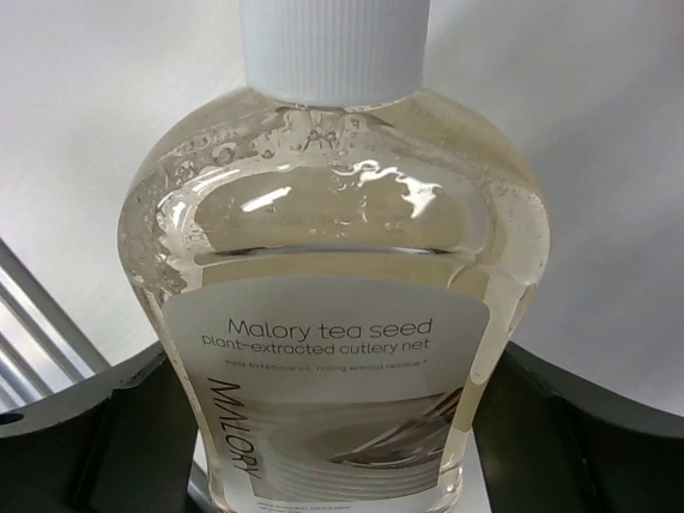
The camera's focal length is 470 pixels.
What's the distance from my viewpoint to the spot at pixel [82, 194]? (Unit: m) Leave out the unit. 0.274
Which of the spot at pixel [586, 384] or the spot at pixel [180, 24] is the shorter distance from the camera? spot at pixel [586, 384]
What's the 3D distance the spot at pixel [646, 337] to the spot at pixel [180, 24]? (Unit: m) Leave out the unit. 0.273
Let me check the distance from the spot at pixel [332, 490] to the spot at pixel [586, 384]. (Unit: m) Leave out the unit. 0.070
